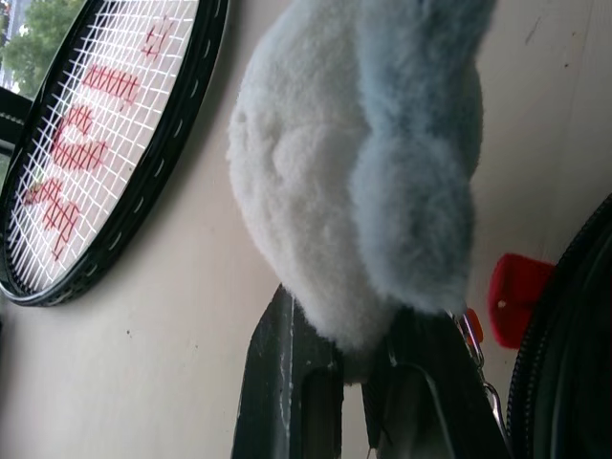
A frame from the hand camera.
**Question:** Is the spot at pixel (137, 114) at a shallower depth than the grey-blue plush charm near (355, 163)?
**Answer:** No.

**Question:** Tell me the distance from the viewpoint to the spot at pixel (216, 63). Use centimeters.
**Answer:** 22.5

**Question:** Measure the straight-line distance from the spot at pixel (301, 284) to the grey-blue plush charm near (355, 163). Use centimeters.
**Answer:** 2.1

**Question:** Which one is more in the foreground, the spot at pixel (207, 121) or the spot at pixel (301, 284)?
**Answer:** spot at pixel (301, 284)

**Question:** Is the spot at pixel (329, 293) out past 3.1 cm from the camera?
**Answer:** Yes.

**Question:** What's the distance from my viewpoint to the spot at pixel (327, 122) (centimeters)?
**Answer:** 6.0

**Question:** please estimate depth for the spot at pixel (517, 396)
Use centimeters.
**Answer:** 9.8

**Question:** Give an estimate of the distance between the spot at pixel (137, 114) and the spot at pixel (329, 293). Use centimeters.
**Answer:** 23.6

